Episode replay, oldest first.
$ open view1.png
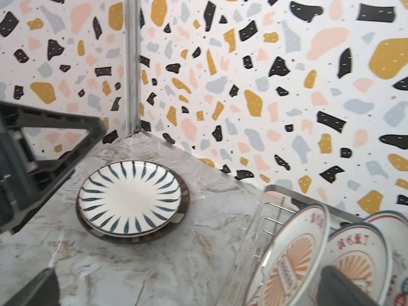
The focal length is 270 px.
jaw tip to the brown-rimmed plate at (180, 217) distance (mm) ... 422
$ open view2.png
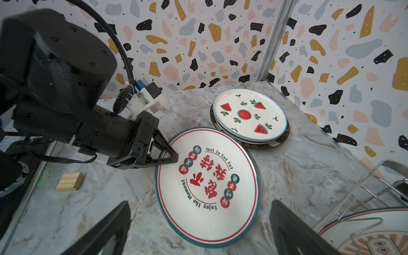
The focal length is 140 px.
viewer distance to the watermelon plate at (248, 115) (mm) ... 410
